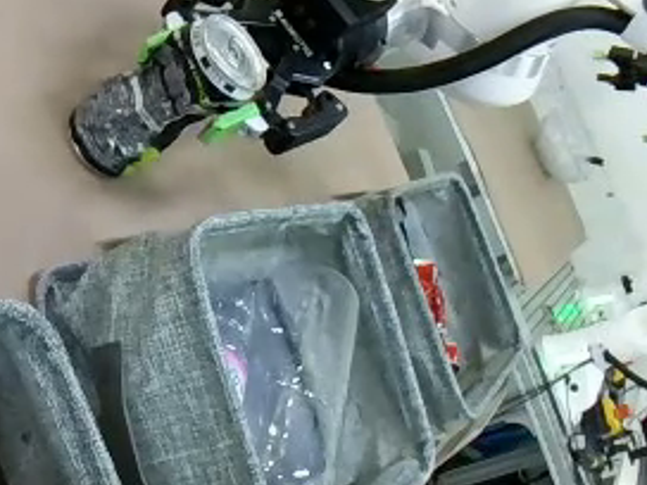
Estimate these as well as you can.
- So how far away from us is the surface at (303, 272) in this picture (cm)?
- 67.8 centimetres
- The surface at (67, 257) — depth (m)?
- 0.505 metres
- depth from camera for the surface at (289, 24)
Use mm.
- 578 millimetres
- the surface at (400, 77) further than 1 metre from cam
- No
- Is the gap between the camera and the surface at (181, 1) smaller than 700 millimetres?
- Yes
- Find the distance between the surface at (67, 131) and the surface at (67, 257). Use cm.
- 9.8 centimetres
